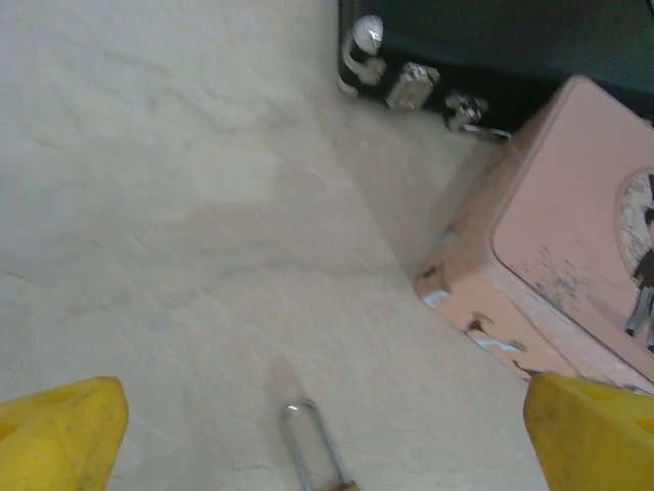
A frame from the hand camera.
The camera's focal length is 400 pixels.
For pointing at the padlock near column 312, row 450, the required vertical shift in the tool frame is down.
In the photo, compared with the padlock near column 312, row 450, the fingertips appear higher.
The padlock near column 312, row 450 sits 16 cm from the gripper's fingertips.
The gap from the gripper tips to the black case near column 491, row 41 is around 30 cm.
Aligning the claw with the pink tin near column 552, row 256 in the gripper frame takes 12 cm to the right and 3 cm down.
